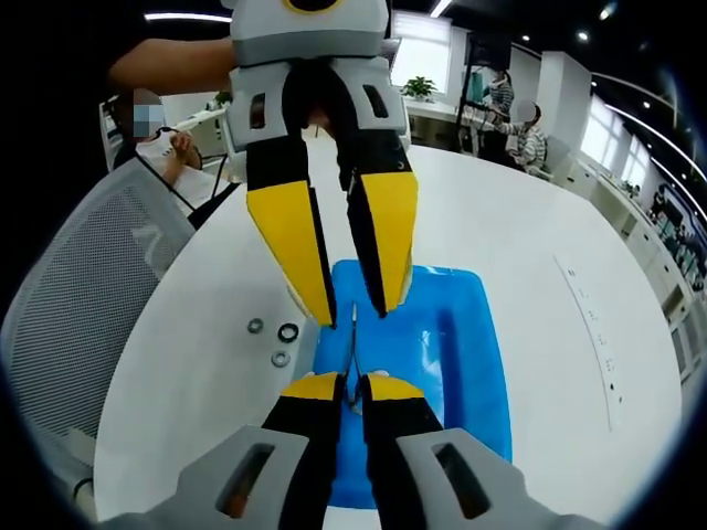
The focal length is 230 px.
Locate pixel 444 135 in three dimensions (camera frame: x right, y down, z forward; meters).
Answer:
(1.016, -1.533, 2.200)

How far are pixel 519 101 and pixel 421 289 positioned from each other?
2.088m

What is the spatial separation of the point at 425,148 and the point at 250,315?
634 mm

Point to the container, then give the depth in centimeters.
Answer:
[464, 364], 16.3 centimeters

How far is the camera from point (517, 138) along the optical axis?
1408 millimetres

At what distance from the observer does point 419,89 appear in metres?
2.141

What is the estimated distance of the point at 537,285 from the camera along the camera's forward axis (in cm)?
24.2

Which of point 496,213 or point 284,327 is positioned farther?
point 496,213

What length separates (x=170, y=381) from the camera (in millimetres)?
144

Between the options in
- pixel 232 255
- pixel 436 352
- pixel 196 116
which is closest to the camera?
pixel 436 352

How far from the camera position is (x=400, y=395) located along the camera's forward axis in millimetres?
83

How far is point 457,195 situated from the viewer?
0.387m

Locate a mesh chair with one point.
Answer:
[78,287]

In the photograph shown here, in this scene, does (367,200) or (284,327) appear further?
(284,327)

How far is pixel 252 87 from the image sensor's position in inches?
2.89

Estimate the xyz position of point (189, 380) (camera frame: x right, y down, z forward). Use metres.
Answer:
(-0.146, 0.097, 0.150)

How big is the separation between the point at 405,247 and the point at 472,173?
53.7 centimetres

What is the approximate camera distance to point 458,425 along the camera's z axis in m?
0.135

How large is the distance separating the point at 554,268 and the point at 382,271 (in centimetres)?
35.5
